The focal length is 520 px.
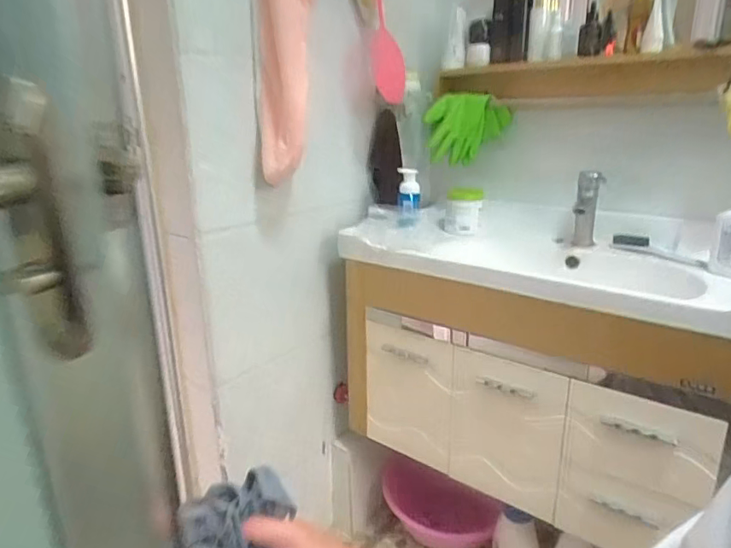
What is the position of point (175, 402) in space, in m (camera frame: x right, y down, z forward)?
(-0.372, 0.252, 1.003)

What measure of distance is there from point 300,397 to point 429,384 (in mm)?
362

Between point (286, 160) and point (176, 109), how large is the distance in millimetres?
213

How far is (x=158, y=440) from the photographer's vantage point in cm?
34.9

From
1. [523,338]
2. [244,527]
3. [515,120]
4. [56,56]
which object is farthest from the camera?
[515,120]

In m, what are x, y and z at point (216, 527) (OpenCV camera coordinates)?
(-0.124, 0.210, 0.426)

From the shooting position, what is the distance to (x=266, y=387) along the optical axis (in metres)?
1.182

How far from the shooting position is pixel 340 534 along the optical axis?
1.334 meters

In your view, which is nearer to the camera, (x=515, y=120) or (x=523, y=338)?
(x=523, y=338)

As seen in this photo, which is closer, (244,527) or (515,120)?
(244,527)

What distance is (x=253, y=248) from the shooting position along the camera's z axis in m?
1.060

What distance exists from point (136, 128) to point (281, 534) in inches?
29.74

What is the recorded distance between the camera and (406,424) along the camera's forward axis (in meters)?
1.114

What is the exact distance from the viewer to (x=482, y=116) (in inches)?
48.48

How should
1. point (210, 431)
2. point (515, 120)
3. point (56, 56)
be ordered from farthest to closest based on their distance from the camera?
point (515, 120), point (210, 431), point (56, 56)

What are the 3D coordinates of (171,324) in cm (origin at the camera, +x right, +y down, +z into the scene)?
(-36.4, 9.5, 96.1)

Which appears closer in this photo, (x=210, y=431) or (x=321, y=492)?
(x=210, y=431)

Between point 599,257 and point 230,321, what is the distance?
0.797 metres

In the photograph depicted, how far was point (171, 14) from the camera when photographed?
31.22 inches

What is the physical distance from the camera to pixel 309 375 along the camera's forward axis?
4.116ft

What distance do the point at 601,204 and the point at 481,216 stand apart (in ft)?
0.863

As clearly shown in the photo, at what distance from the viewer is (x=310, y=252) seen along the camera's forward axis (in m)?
1.168

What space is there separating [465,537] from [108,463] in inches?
41.26
